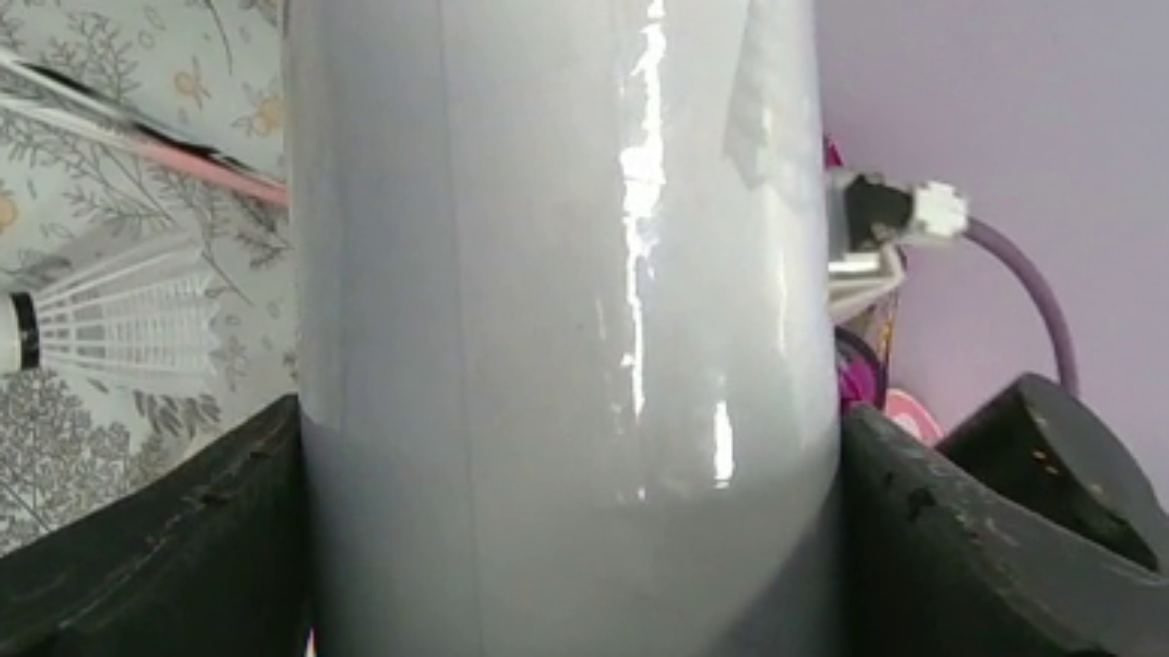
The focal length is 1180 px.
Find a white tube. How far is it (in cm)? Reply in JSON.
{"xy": [570, 360], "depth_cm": 10.8}
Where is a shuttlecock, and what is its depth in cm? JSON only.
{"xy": [128, 320], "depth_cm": 43.4}
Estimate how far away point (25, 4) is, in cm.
43.1
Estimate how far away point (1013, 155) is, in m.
0.729
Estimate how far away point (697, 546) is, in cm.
11.1
